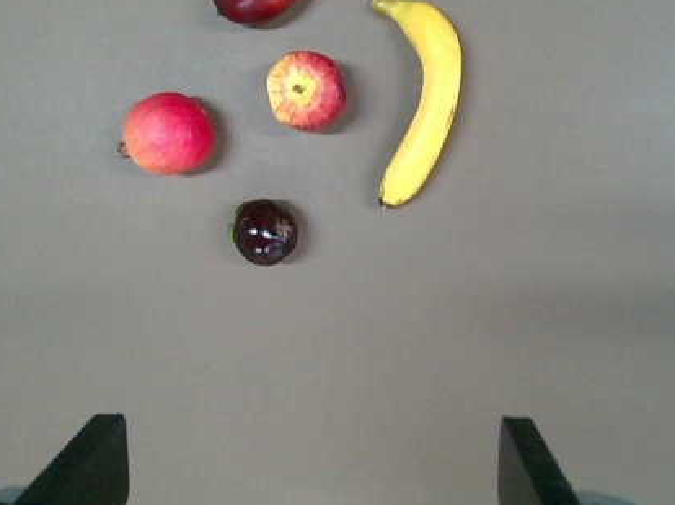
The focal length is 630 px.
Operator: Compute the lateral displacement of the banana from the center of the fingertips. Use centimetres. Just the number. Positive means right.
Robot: 7.2
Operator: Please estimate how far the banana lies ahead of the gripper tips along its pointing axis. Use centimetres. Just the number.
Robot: 40.2
